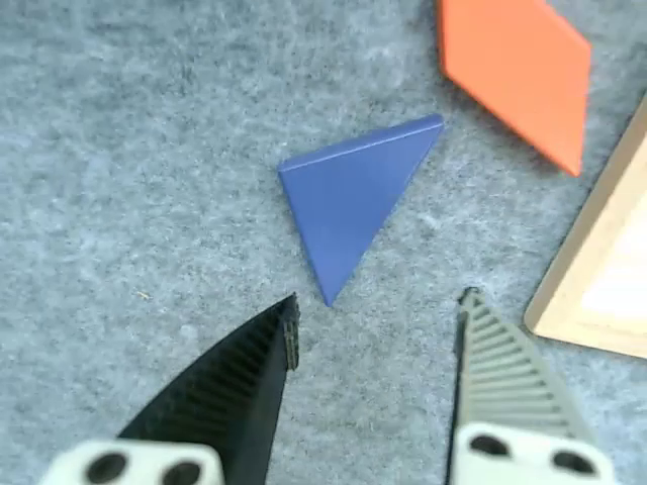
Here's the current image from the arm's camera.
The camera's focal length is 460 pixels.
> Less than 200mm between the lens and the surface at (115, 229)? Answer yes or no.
yes
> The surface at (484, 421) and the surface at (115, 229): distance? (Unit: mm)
120mm
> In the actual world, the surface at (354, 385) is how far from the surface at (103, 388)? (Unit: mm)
95mm
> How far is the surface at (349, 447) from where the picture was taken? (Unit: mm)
186mm
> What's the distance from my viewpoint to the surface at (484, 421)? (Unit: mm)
79mm
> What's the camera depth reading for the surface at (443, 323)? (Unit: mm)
160mm
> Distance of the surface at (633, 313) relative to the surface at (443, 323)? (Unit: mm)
63mm
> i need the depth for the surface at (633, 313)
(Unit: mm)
154mm
